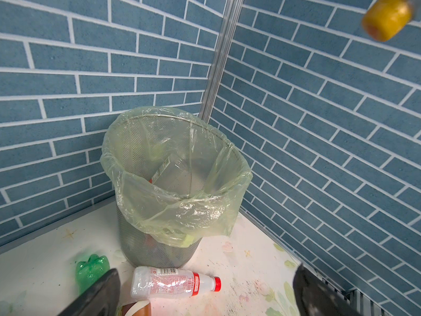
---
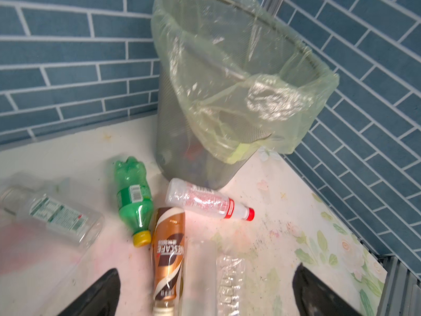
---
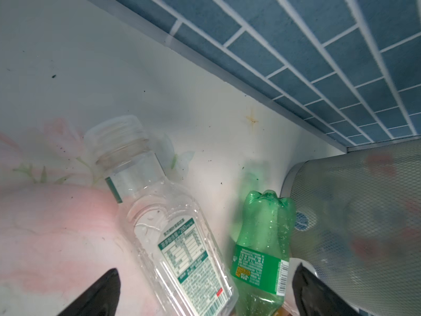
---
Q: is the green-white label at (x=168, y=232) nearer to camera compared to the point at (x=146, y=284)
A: yes
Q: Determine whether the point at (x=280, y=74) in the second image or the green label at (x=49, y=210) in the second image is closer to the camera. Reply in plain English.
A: The green label at (x=49, y=210) in the second image is nearer.
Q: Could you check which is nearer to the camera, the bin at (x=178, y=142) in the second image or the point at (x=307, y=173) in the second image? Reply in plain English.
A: The bin at (x=178, y=142) in the second image is closest.
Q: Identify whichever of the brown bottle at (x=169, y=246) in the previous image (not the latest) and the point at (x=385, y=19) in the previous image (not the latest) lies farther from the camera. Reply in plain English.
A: That would be the point at (x=385, y=19) in the previous image (not the latest).
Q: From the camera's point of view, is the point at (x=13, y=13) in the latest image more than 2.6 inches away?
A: yes
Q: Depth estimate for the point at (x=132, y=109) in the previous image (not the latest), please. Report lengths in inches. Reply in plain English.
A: The camera is 20.4 inches from the point at (x=132, y=109) in the previous image (not the latest).
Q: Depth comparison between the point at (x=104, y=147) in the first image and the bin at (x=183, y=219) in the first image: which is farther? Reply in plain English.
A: The point at (x=104, y=147) in the first image lies farther out.
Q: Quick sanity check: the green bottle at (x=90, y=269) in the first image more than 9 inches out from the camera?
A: yes
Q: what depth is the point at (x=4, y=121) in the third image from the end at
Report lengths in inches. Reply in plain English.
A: The camera is 11.6 inches from the point at (x=4, y=121) in the third image from the end.
